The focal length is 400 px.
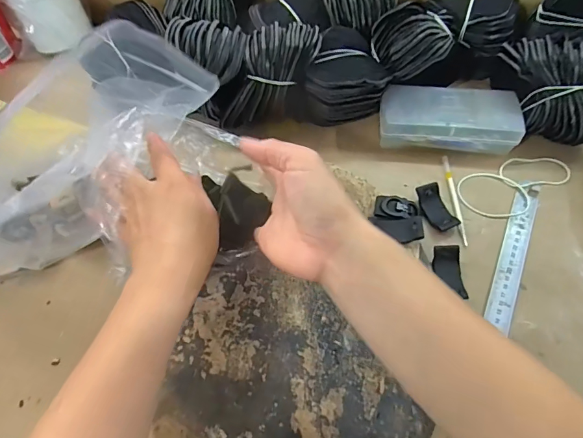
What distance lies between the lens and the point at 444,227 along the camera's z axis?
0.431 metres

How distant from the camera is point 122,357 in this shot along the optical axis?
0.844 ft

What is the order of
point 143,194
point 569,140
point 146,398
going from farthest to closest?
point 569,140
point 143,194
point 146,398

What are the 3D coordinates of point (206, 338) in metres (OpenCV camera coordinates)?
(-0.081, 0.114, 0.380)

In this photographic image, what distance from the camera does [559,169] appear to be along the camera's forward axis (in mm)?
464

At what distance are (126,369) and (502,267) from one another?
0.366 m

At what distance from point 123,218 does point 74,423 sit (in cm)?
14.6

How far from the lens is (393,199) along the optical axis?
43.4cm

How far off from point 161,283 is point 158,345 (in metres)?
0.042

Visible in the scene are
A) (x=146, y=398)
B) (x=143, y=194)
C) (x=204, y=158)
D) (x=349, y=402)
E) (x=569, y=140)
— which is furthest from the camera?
(x=569, y=140)

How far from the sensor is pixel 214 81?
0.322 metres

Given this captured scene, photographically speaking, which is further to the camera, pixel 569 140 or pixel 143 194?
pixel 569 140

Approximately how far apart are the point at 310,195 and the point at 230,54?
275 millimetres

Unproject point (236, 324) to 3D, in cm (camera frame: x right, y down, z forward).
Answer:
(-5.3, 10.2, 38.5)

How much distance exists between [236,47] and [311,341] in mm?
323

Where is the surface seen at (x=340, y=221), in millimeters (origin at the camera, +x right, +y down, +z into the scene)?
(30, 2, 241)

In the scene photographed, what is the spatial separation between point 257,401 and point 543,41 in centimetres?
47.3

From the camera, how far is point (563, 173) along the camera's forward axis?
0.460 m

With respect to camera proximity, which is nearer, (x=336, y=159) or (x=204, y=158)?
(x=204, y=158)

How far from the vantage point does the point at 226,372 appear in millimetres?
365

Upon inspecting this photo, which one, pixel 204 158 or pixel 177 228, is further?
pixel 204 158

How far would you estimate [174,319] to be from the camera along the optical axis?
0.277 meters

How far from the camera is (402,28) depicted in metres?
0.436
